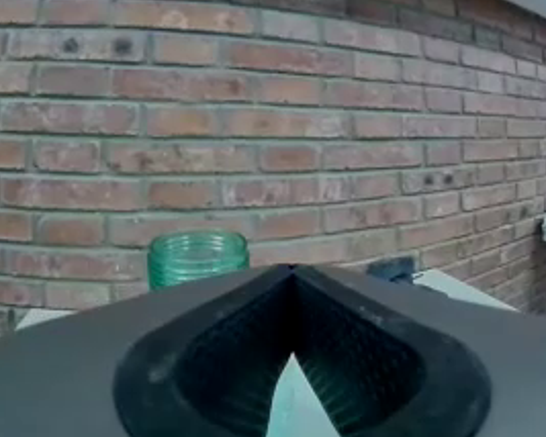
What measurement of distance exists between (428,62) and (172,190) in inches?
21.80

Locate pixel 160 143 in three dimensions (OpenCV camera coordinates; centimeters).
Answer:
(-17.2, -10.7, 44.6)

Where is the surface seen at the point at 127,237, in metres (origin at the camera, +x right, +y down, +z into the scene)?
(-0.224, 0.038, 0.471)

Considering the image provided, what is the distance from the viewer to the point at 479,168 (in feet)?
2.095

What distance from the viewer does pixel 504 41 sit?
0.578 meters

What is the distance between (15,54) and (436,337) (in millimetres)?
576

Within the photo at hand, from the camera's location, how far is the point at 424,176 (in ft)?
1.950

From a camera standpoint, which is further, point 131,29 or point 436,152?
point 436,152

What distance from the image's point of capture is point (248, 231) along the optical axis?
0.521 meters

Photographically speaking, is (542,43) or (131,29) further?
(542,43)

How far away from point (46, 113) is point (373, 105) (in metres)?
0.553

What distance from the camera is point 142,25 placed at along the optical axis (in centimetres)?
38.5

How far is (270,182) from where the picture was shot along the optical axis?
20.03 inches

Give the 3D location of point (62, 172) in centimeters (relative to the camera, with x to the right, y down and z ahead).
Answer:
(-31.9, -5.2, 41.9)

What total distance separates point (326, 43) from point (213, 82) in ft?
0.695

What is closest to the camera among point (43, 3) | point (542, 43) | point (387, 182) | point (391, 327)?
point (391, 327)

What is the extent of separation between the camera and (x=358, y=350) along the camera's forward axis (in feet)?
0.259

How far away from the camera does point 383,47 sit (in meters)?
0.497

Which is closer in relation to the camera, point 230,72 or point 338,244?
point 230,72

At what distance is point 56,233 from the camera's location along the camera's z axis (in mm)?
441

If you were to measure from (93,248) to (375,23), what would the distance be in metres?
0.632

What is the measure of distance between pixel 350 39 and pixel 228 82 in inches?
9.53

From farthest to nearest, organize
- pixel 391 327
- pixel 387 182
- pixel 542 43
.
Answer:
pixel 542 43 > pixel 387 182 > pixel 391 327
